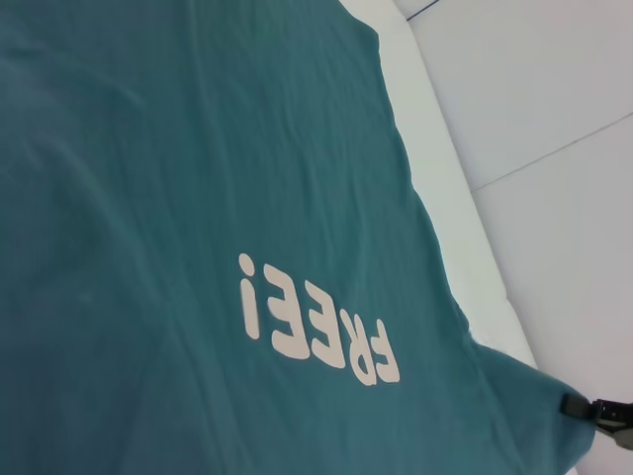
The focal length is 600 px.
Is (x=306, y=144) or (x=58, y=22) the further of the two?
(x=306, y=144)

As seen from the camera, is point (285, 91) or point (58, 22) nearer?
point (58, 22)

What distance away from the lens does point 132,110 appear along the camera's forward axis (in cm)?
28.4

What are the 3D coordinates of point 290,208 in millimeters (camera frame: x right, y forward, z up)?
(-13, 400, 22)

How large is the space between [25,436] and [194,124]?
207 millimetres

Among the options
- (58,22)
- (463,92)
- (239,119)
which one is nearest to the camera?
(58,22)

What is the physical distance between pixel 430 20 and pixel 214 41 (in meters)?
0.827

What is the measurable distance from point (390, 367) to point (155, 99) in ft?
0.782

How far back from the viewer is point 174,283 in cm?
26.6

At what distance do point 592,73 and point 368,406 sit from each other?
771mm

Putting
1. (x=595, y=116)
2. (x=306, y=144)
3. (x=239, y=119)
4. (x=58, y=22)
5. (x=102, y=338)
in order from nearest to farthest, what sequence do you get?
(x=102, y=338)
(x=58, y=22)
(x=239, y=119)
(x=306, y=144)
(x=595, y=116)

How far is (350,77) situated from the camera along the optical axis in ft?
2.144

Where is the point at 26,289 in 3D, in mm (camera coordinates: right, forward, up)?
(-92, 197, -16)

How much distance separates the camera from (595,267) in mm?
849

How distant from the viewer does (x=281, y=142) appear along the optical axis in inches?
16.99

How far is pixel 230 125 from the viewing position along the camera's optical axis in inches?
14.92

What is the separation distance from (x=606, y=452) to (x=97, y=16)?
76.7 centimetres

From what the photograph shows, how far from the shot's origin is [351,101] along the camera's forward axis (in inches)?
24.44

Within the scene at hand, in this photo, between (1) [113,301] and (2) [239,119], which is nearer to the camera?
(1) [113,301]

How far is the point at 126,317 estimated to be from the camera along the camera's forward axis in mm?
228

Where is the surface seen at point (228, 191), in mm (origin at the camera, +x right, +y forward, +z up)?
(-46, 342, 28)

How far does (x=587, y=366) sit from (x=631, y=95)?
1.313 feet

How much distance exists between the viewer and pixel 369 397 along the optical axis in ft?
1.243
